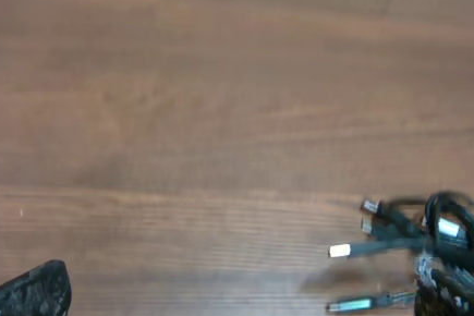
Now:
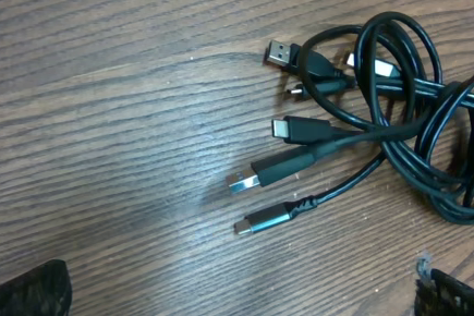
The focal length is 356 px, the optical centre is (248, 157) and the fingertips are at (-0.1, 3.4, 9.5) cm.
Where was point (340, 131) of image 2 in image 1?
[409, 238]
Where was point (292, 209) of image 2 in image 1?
[374, 301]
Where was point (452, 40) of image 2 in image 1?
out of view
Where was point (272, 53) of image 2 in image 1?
[366, 205]
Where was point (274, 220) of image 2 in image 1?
[357, 303]
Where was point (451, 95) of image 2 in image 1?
out of view
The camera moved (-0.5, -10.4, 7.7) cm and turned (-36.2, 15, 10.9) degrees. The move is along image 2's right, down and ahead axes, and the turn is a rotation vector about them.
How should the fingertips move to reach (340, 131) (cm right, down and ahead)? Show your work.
Match in image 1: (409, 238)
Lens distortion: small
Without the rotation = (409, 238) rotated by (36.2, -15, -10.9) degrees = (303, -19)
Parallax in y = -19 − 131 = -150 px
Pixels from centre = -19 − 157 = -176 px
Depth = (focal length × move down − pixels from centre × move ahead) ÷ parallax = (356 × (-10.4) − (-176) × 7.7) ÷ (-150) = (-3702.4 − (-1355.2)) ÷ (-150) = -2347.2 ÷ (-150) = 15.6 cm
Right of the camera = (x − centre x) × depth ÷ focal length = (340 − 248) × 15.6 ÷ 356 = 4.0 cm
Down from the camera = (y − centre y) × depth ÷ focal length = (131 − 157) × 15.6 ÷ 356 = -1.1 cm
From the fingertips = (right, down, depth) − fingertips = (4.0, -1.1, 15.6) − (-0.1, 3.4, 9.5) = (4.1, -4.5, 6.1) cm
Between the fingers? no
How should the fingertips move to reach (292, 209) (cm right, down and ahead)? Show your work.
Match in image 1: (374, 301)
Lens distortion: small
Without the rotation = (374, 301) rotated by (36.2, -15, -10.9) degrees = (273, 50)
Parallax in y = 50 − 209 = -159 px
Pixels from centre = 50 − 157 = -107 px
Depth = (focal length × move down − pixels from centre × move ahead) ÷ parallax = (356 × (-10.4) − (-107) × 7.7) ÷ (-159) = (-3702.4 − (-823.9)) ÷ (-159) = -2878.5 ÷ (-159) = 18.1 cm
Right of the camera = (x − centre x) × depth ÷ focal length = (292 − 248) × 18.1 ÷ 356 = 2.2 cm
Down from the camera = (y − centre y) × depth ÷ focal length = (209 − 157) × 18.1 ÷ 356 = 2.6 cm
From the fingertips = (right, down, depth) − fingertips = (2.2, 2.6, 18.1) − (-0.1, 3.4, 9.5) = (2.3, -0.8, 8.6) cm
Between the fingers? no
